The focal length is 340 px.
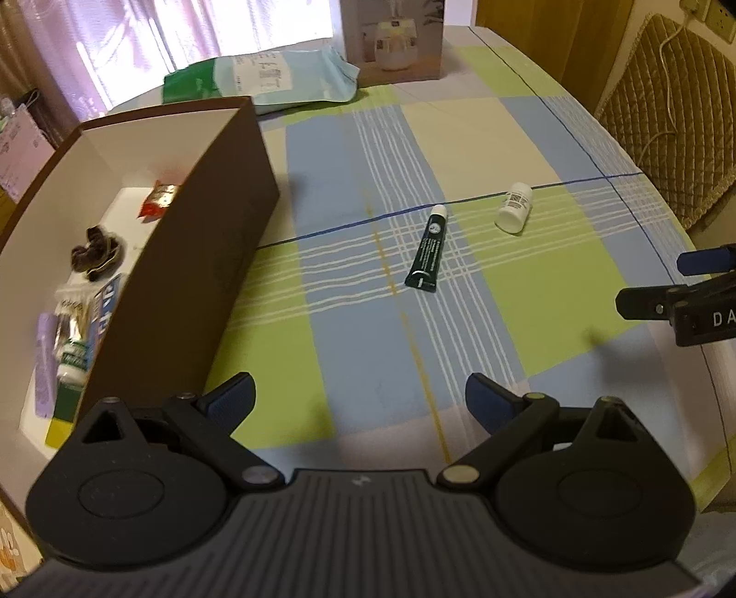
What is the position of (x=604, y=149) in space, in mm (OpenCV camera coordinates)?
(332, -196, 349)

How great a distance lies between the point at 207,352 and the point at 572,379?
0.286 m

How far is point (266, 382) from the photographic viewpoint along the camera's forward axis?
0.802ft

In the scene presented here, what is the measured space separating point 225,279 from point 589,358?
0.303 meters

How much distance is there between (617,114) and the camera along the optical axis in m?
0.640

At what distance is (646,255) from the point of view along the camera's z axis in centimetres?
27.4

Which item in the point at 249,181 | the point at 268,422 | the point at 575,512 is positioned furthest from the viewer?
the point at 249,181

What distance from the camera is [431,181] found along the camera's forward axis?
32.7 cm

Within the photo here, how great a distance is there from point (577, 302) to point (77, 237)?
1.755 ft

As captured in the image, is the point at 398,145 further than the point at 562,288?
Yes

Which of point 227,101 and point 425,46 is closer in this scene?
point 227,101

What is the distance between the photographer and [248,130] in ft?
0.775

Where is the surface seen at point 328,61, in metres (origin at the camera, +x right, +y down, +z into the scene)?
(-0.047, -0.333, 0.411)

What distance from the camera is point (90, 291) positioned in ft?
0.900

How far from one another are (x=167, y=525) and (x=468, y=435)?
0.216 meters

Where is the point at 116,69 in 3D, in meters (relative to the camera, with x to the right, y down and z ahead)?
(-1.035, -0.950, 0.930)

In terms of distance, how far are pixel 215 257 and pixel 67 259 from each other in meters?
0.246

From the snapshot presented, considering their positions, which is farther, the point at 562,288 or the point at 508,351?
the point at 562,288

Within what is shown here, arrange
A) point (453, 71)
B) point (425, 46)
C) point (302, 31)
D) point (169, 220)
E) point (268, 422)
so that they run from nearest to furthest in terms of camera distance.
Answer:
point (169, 220)
point (268, 422)
point (425, 46)
point (453, 71)
point (302, 31)

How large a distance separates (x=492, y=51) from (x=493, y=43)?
44mm

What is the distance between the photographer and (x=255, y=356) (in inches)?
10.02

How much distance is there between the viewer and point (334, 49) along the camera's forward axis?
420mm

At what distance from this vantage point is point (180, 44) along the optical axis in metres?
0.981
